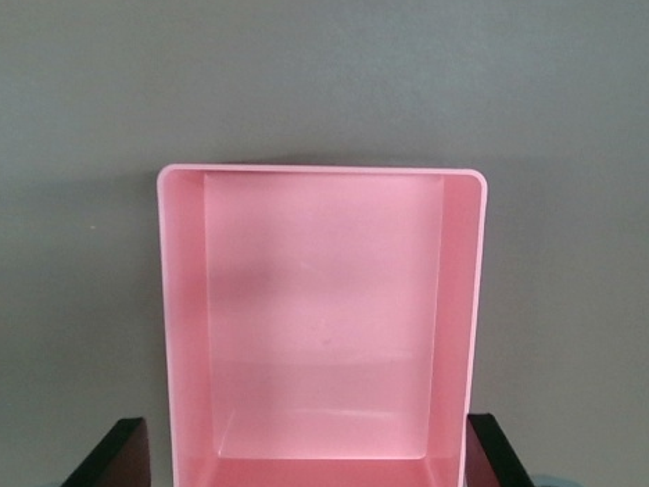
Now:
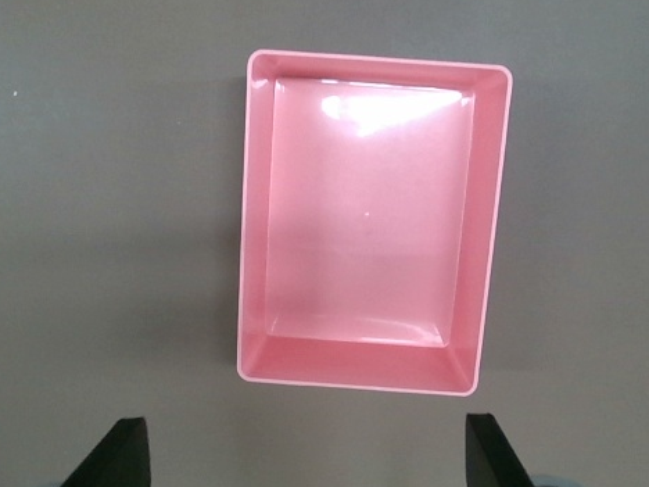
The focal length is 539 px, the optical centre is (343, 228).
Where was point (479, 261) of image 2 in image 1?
[455, 385]
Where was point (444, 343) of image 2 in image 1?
[420, 454]
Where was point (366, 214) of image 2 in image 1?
[322, 320]
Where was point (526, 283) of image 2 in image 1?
[510, 386]
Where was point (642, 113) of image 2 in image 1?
[639, 190]
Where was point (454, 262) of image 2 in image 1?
[427, 368]
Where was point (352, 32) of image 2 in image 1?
[293, 111]
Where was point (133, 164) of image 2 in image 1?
[38, 277]
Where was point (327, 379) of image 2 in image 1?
out of view
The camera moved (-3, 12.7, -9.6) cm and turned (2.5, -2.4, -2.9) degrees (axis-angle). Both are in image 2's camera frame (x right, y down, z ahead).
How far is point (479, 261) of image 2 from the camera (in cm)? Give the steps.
Match in image 1: (455, 385)
Lens distortion: small
Without the rotation = (455, 385) rotated by (-2.5, 2.4, 2.9) degrees = (472, 419)
Shift in y = 419 - 261 = 158 px
Pixels from centre = 419 - 228 = 191 px
Depth = (focal length * move down - pixels from centre * move ahead) / shift = (539 * 12.7 - 191 * (-9.6)) / 158 = (6845.3 - (-1833.6)) / 158 = 8678.9 / 158 = 54.9 cm
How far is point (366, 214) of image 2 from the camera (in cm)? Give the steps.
Match in image 1: (322, 320)
Lens distortion: small
Without the rotation = (322, 320) rotated by (-2.5, 2.4, 2.9) degrees = (339, 344)
Shift in y = 344 - 214 = 130 px
Pixels from centre = 344 - 228 = 116 px
Depth = (focal length * move down - pixels from centre * move ahead) / shift = (539 * 12.7 - 116 * (-9.6)) / 130 = (6845.3 - (-1113.6)) / 130 = 7958.9 / 130 = 61.2 cm
